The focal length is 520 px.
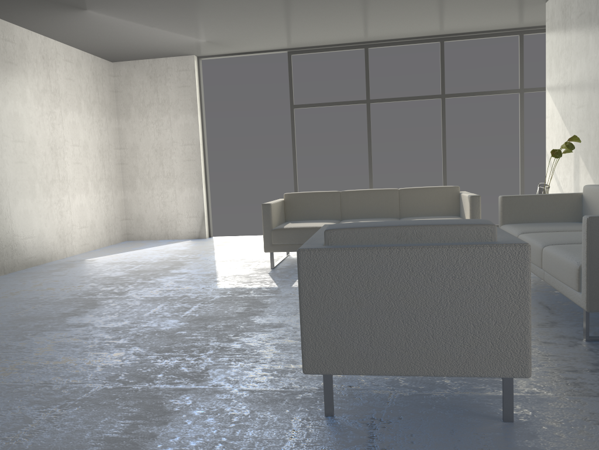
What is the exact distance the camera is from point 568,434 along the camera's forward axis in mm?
1614

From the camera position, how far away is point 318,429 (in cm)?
172

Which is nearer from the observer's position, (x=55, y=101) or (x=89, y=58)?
(x=55, y=101)

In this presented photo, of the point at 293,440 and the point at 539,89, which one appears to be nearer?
the point at 293,440

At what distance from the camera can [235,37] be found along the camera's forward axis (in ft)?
20.5

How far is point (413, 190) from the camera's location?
4.98m

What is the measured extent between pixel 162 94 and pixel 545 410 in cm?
649

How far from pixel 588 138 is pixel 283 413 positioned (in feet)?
12.7

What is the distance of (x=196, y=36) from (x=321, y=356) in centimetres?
524

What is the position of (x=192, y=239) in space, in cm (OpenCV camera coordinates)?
(-150, 20, 726)

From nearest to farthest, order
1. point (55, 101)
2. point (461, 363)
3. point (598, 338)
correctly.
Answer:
point (461, 363)
point (598, 338)
point (55, 101)

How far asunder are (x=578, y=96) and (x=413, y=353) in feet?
12.8

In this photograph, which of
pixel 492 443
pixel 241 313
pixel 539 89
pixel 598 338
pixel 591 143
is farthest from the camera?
pixel 539 89

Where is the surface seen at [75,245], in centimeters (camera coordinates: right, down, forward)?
(-269, 24, 624)

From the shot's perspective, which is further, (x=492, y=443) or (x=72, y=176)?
(x=72, y=176)

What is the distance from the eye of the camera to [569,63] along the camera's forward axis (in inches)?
190

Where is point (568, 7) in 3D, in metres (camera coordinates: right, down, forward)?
(2.49, -2.00, 4.79)

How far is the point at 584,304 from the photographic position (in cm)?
239

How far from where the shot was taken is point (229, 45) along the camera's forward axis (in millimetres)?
6584

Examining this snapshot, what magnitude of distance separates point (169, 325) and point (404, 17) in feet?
14.4

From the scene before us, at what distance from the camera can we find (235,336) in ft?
9.06

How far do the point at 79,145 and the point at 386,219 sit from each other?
3.95 meters

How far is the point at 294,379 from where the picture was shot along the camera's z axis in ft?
7.03
